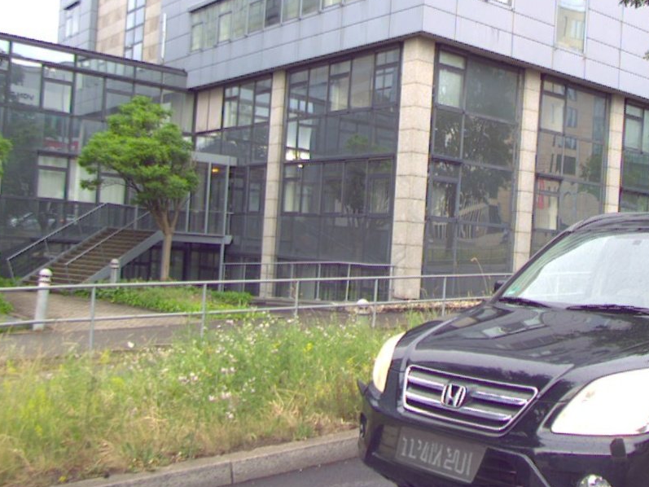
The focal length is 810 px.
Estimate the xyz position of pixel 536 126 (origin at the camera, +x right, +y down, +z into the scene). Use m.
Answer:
(7.20, -3.80, 27.09)

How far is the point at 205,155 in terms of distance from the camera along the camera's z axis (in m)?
31.8

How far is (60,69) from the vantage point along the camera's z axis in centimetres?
3305

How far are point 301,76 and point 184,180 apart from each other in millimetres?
7898

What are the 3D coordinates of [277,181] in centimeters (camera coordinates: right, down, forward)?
(-174, -224, 2999)

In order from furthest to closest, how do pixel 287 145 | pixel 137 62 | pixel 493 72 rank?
1. pixel 137 62
2. pixel 287 145
3. pixel 493 72

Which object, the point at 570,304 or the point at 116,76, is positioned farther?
the point at 116,76

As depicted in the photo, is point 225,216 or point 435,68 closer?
point 435,68

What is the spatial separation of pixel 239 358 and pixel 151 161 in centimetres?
2253

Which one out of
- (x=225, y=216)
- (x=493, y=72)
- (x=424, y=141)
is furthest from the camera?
(x=225, y=216)

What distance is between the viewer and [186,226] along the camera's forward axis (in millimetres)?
35784

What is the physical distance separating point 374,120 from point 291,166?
5.30 m

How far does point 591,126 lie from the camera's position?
29.0 meters

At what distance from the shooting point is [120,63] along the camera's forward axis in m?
33.9

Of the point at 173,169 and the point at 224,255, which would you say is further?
the point at 224,255

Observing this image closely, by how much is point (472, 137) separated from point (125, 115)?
11.5 meters

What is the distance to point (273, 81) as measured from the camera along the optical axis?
30437 mm

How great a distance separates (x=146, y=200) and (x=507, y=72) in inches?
501

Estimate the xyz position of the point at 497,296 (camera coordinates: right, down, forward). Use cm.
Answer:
(105, 31, 488)

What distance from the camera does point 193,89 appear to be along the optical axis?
117 feet

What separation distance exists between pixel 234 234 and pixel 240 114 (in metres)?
5.17

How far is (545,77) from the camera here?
27893mm

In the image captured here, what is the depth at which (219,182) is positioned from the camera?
3387cm
